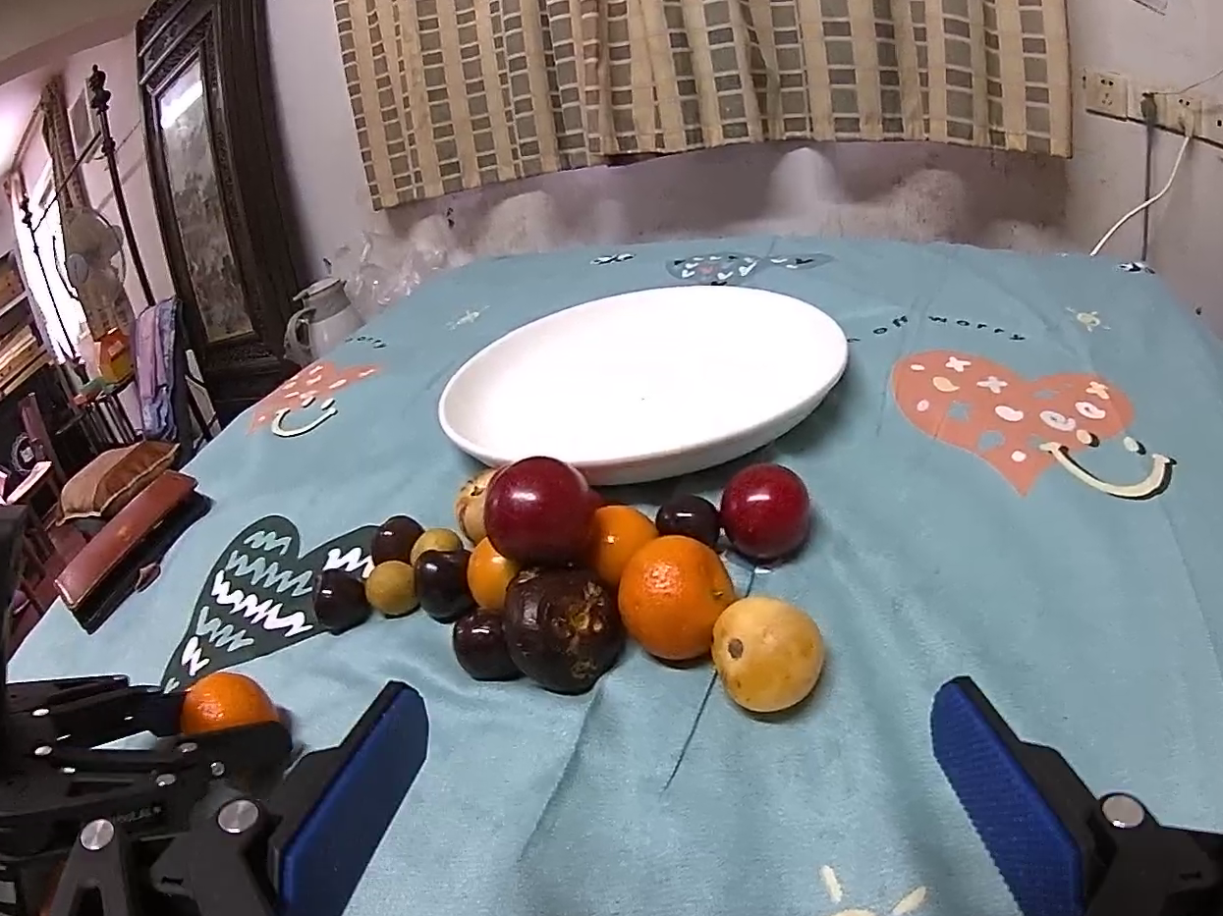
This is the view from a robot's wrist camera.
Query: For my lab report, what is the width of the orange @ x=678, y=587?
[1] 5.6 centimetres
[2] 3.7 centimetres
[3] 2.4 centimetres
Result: 2
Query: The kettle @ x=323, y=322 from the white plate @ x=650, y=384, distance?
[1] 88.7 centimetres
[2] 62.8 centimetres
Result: 1
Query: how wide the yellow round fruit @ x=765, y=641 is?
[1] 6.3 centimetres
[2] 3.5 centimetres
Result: 2
